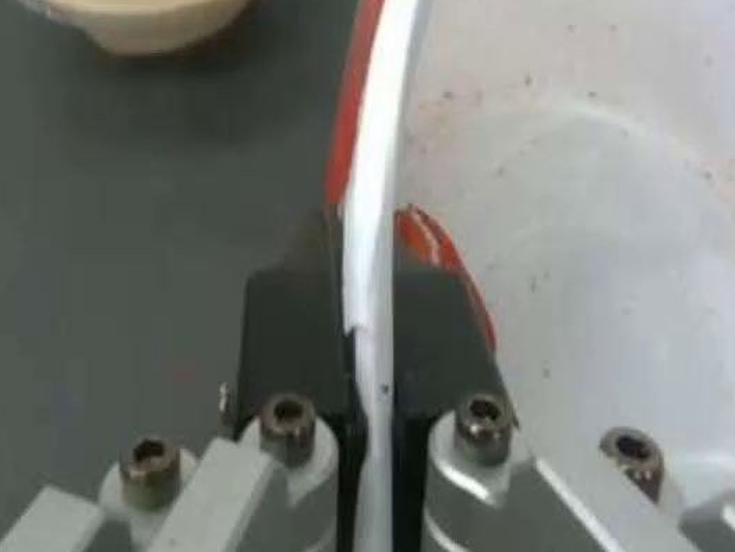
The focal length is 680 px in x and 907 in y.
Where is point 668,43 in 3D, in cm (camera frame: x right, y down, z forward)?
(8.6, -5.0, 20.5)

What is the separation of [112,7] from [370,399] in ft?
0.890

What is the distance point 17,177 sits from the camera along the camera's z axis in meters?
0.342

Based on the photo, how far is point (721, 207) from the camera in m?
0.214

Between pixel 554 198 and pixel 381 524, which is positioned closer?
pixel 381 524

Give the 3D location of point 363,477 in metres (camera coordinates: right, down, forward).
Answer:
(-0.001, 0.022, 0.101)

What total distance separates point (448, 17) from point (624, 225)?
0.234 ft

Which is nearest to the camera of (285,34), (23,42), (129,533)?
(129,533)

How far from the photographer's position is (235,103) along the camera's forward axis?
396 millimetres

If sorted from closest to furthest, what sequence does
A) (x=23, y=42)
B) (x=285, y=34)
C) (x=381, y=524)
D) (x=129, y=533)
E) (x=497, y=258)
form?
(x=129, y=533) → (x=381, y=524) → (x=497, y=258) → (x=23, y=42) → (x=285, y=34)

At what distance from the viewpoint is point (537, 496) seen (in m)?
0.081

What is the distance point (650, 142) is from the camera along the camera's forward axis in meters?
0.209

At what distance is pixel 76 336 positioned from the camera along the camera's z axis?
0.323 meters

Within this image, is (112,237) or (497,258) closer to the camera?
(497,258)

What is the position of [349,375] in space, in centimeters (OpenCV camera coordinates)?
(-0.3, 1.1, 10.2)

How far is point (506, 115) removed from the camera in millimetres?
191

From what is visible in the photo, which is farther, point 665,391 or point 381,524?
point 665,391

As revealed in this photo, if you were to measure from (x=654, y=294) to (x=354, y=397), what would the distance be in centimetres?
13.3

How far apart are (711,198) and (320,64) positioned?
0.855ft

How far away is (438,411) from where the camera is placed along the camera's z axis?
9.7cm

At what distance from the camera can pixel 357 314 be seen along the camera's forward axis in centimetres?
10.7

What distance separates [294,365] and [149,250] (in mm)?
271

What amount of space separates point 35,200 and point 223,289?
4.18 inches
